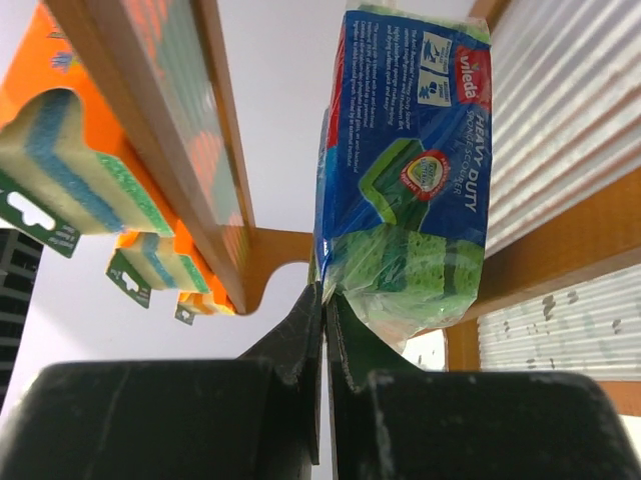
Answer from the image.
Input: From this vantage point, how far off is pixel x=169, y=106? Roughly is fine.
Output: 6 inches
Input: Depth reading at pixel x=581, y=215? Roughly is fine.
Output: 4 inches
Input: how far away is pixel x=348, y=328 from the camera in this shot
Roughly is fine.
Output: 4 inches
Input: How far off is pixel x=189, y=201 from whoever took this picture? Roughly is fine.
Output: 7 inches
Input: Can you tell how far pixel x=443, y=273 is from the camera? Roughly is fine.
Output: 5 inches
Input: What's the range from the camera to pixel x=142, y=168? Roughly is fine.
Output: 6 inches
